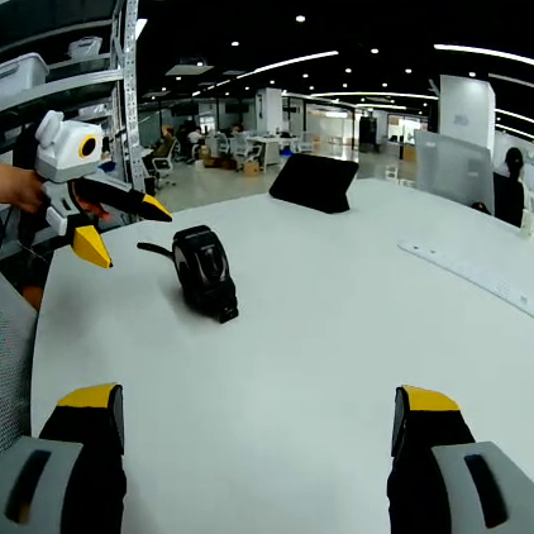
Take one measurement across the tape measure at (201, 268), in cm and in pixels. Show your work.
Physical span ~ 11.8 cm
Edge pixels: (173, 236), (237, 309)
Span in pixels = sqrt((237 - 173)**2 + (309 - 236)**2) = 97 px
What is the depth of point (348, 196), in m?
0.784
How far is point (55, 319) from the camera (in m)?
0.293
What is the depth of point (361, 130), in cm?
451.1
